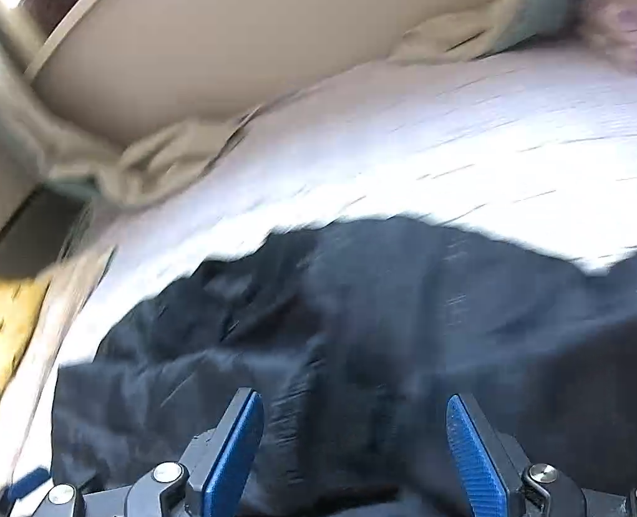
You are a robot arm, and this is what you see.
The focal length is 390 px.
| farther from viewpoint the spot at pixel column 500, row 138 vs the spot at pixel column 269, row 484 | The spot at pixel column 500, row 138 |
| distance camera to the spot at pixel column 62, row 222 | 104.5cm |
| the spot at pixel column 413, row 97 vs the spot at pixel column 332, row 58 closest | The spot at pixel column 413, row 97 |
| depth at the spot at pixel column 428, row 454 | 16.3cm |
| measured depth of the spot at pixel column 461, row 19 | 57.6cm |
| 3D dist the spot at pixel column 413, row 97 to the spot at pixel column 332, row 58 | 31.4cm |
